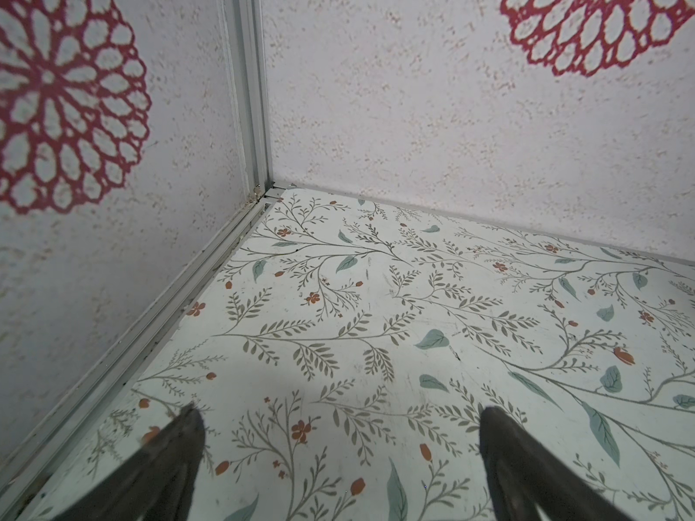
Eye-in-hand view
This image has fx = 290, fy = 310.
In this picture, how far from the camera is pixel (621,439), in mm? 215 mm
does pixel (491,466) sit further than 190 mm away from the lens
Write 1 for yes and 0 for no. 0
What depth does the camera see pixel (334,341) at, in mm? 256 mm
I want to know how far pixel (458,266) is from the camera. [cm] 33.9 cm
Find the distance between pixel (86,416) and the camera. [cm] 21.7 cm
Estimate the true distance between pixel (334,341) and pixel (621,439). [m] 0.223 m
